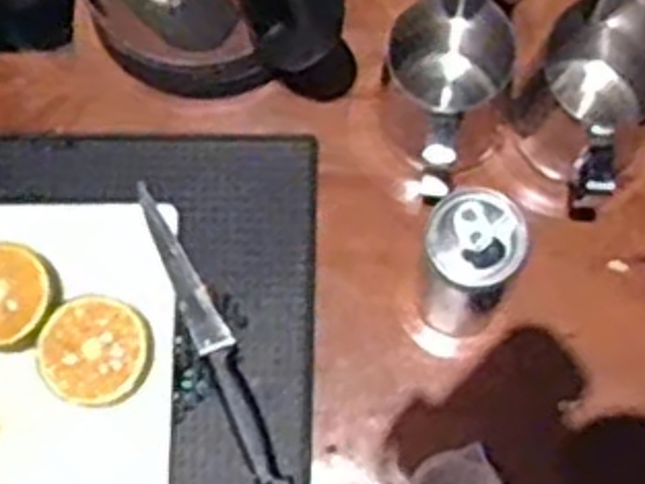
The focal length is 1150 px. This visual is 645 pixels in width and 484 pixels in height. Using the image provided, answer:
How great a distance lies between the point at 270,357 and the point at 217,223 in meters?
0.093

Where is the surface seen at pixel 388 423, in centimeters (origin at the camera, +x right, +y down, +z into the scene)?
(4.1, 11.2, 71.2)

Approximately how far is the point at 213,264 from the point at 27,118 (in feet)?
0.540

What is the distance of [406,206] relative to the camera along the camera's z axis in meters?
0.749

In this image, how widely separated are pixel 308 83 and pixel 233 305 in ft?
0.516

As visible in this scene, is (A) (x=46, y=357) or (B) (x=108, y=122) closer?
(A) (x=46, y=357)

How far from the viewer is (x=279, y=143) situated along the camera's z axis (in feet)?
2.477

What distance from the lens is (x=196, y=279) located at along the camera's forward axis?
727 millimetres

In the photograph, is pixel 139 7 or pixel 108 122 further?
pixel 108 122

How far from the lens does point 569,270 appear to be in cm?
73.1

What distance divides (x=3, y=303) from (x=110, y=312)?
6.4 cm

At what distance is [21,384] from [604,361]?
35.9cm

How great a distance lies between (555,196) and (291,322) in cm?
19.0

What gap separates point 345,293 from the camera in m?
0.731

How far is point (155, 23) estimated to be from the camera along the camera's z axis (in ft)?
2.359

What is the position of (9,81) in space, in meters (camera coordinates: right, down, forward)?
(-0.210, -0.108, 0.779)

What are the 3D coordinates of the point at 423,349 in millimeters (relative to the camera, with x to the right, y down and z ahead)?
(63, 67, 721)

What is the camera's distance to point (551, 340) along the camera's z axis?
0.719m

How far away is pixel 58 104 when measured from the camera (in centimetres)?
77.6

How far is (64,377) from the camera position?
2.245ft
